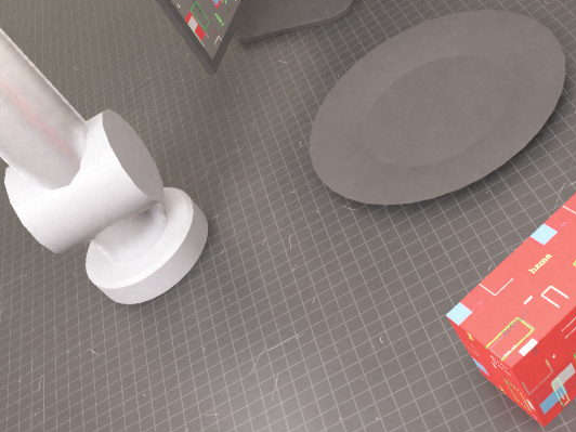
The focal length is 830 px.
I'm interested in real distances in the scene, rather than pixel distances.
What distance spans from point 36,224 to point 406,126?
1.145ft

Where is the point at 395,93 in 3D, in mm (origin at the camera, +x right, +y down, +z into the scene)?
(107, -122, 825)

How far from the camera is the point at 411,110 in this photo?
0.796 metres

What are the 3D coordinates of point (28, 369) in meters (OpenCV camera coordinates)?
(-0.256, 0.152, 0.829)

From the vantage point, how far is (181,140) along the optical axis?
96.8 centimetres

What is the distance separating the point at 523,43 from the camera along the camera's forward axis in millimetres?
769

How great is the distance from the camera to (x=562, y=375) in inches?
20.09

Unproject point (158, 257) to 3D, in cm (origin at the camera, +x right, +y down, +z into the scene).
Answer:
(-12.1, 3.9, 78.6)

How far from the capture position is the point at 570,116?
0.697m

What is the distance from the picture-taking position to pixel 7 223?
1.035 metres

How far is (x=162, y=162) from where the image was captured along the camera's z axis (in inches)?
37.61

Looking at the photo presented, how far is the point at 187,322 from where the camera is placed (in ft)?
2.499

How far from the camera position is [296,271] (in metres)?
0.736
